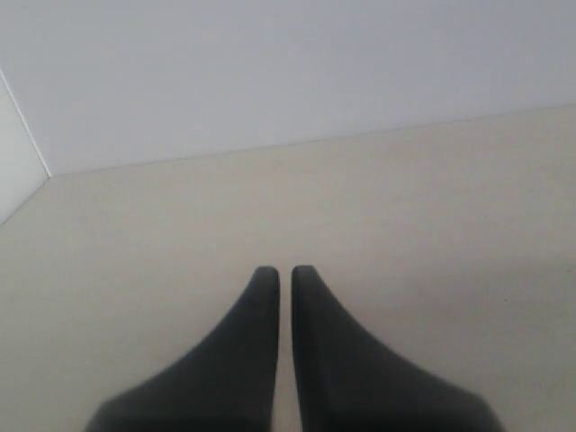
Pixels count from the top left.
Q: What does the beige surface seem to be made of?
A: It looks like it could be pale wood or a wood-like board, though the image is too blurry to be certain.
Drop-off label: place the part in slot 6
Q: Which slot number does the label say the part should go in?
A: The label says the part should go in slot 6.
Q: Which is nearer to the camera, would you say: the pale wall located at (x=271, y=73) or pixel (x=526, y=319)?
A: pixel (x=526, y=319)
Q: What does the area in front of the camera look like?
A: It is a bare, flat beige surface with pale walls along its edges.
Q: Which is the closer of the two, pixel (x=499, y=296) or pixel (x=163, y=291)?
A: pixel (x=499, y=296)
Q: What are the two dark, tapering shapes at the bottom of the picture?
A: gripper fingers
